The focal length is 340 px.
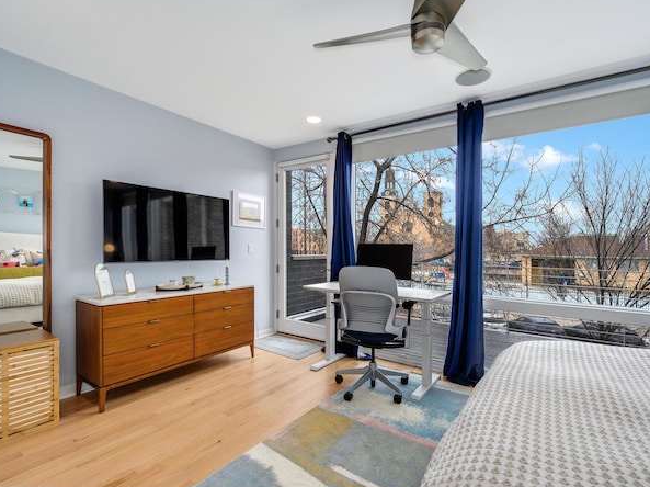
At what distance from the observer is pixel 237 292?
3.37 m

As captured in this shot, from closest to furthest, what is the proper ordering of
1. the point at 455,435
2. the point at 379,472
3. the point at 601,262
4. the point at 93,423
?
the point at 455,435, the point at 379,472, the point at 93,423, the point at 601,262

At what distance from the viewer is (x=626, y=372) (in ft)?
4.30

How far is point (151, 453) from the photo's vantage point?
6.15ft

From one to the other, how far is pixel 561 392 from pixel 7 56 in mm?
3619

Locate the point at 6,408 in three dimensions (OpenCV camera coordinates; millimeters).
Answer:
(-1897, 981, 1945)

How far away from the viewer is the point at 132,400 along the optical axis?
8.22 feet

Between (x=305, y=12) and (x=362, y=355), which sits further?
(x=362, y=355)

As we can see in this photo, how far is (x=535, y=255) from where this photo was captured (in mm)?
2983

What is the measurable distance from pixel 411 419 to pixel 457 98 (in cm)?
265

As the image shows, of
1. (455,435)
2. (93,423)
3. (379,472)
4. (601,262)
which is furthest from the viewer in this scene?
(601,262)

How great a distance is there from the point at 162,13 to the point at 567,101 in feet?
9.68

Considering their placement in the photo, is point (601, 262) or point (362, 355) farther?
point (362, 355)

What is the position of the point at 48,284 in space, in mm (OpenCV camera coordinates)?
(-2032, 303, 2429)

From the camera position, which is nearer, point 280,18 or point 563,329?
point 280,18

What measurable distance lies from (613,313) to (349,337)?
201 cm

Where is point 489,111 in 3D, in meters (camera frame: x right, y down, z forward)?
(1.44, -1.16, 3.01)

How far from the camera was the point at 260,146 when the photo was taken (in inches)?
170

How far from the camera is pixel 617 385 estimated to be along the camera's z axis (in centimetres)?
117

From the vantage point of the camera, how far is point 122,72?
8.34 feet

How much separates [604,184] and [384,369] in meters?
2.37

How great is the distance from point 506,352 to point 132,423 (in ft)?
7.64

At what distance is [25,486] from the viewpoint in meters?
1.60
